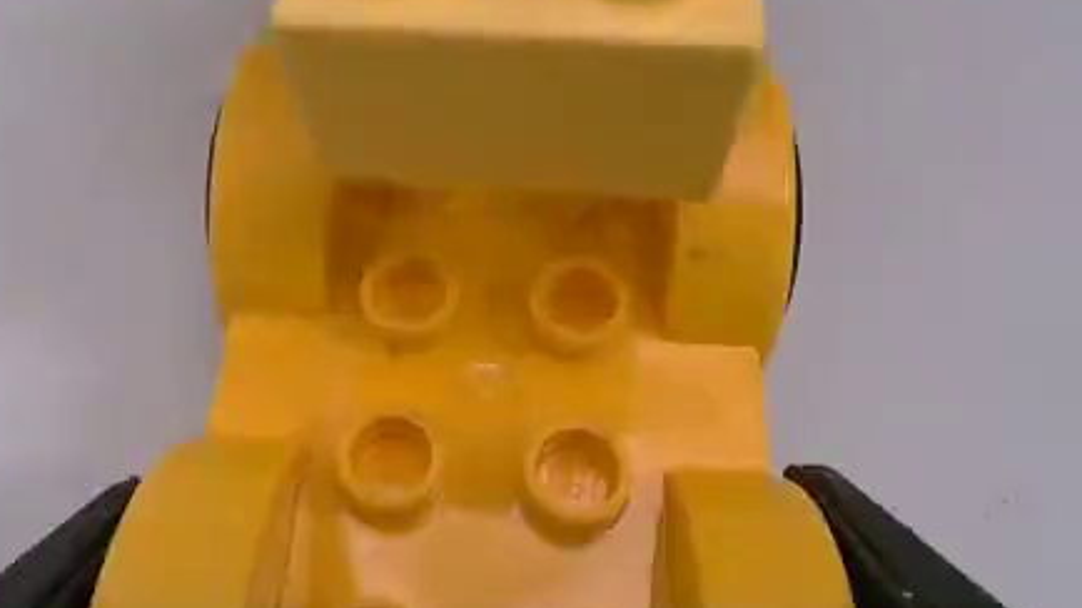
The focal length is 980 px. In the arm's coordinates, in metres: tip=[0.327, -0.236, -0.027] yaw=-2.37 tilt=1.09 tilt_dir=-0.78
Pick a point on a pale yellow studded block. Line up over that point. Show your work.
Pale yellow studded block: pixel (519, 8)
Spot straight below the gripper: (470, 526)
Offset right in the image ~ 0.005 m
Offset up in the image ~ 0.018 m
Image right, in the arm's axes = (cos(yaw), sin(yaw)) = (cos(-2.37), sin(-2.37)) = (-0.717, -0.697)
Image up, in the arm's axes = (-sin(yaw), cos(yaw)) = (0.697, -0.717)
Move = offset right * image right + offset up * image up = 0.005 * (-0.717, -0.697) + 0.018 * (0.697, -0.717) = (0.009, -0.016) m
Goal = tip + move = (0.327, -0.236) + (0.009, -0.016) = (0.336, -0.252) m
Length of the move = sqrt(0.009**2 + (-0.016)**2) = 0.018 m
Already lined up (within 0.02 m)? 0.018 < 0.02, so yes
